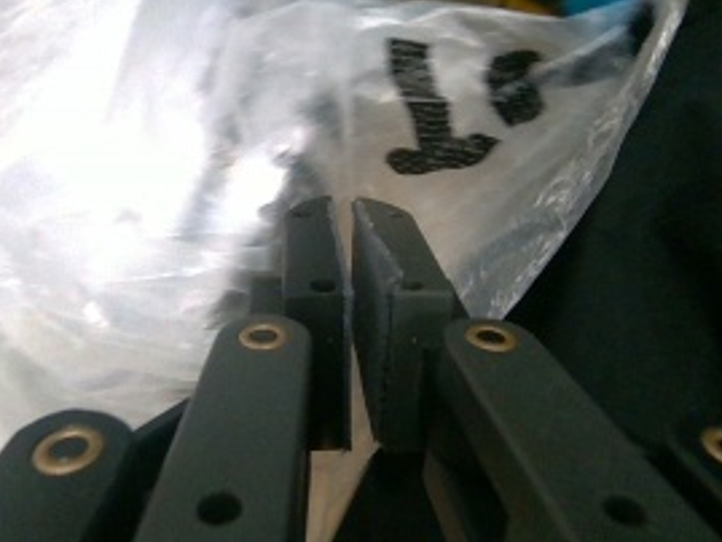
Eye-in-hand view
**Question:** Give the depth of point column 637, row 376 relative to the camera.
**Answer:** Approximately 17.4 centimetres.

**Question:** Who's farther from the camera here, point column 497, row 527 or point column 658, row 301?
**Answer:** Point column 658, row 301.

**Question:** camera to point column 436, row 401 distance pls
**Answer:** Approximately 8.3 centimetres.

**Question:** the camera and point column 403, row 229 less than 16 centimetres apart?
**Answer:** Yes.

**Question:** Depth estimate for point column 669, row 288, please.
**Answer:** Approximately 17.9 centimetres.

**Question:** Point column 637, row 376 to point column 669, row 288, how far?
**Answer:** Approximately 2.8 centimetres.

